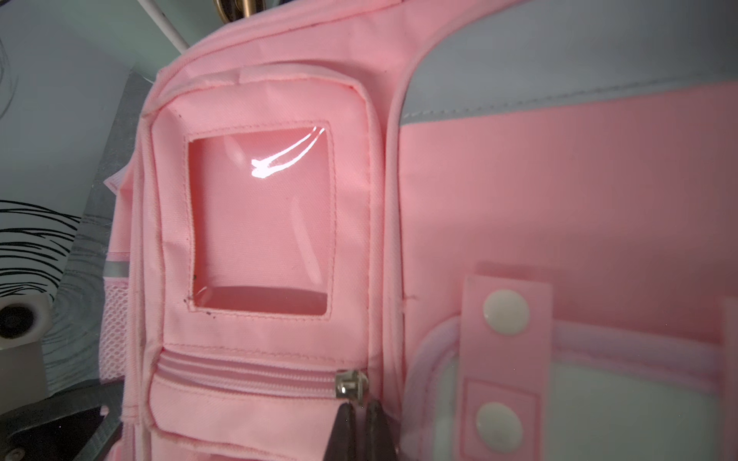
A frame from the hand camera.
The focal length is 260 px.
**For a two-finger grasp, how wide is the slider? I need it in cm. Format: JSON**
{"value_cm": 1.2}

